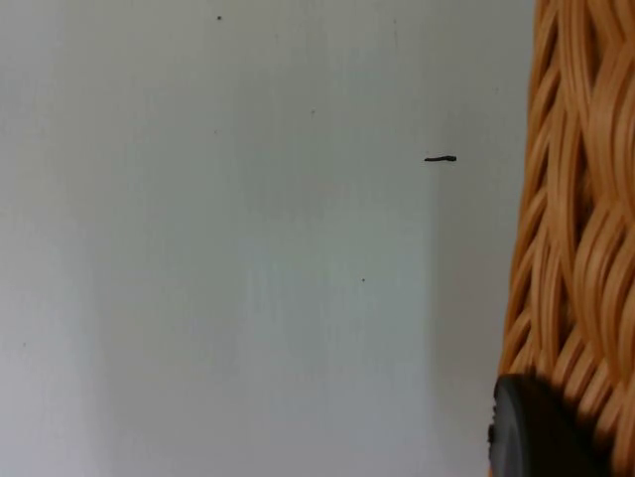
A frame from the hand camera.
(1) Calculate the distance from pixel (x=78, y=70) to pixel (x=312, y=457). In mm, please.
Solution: ~168 millimeters
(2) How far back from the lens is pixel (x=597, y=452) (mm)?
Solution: ~112 millimeters
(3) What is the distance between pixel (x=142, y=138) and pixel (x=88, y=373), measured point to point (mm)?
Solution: ~82 millimeters
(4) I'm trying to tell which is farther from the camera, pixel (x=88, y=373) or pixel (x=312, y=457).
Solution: Pixel (x=312, y=457)
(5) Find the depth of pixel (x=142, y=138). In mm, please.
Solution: ~200 millimeters
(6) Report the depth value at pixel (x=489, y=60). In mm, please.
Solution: ~235 millimeters
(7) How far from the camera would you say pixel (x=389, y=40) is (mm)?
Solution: ~222 millimeters
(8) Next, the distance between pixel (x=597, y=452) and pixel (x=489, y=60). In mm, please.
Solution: ~165 millimeters
